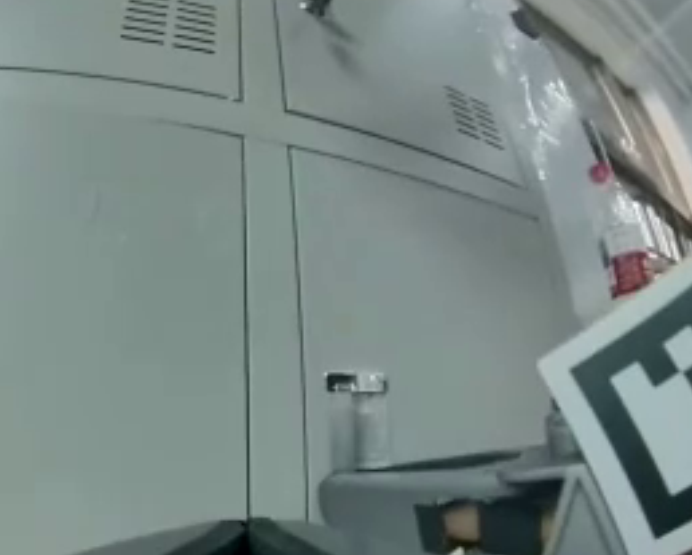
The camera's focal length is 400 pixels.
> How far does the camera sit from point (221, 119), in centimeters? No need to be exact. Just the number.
24
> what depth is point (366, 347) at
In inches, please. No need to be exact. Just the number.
9
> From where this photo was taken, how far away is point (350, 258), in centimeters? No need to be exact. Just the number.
25
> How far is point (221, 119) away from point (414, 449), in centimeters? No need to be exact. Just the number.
23
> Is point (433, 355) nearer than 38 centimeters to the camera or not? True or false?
true
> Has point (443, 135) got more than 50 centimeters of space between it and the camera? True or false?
false
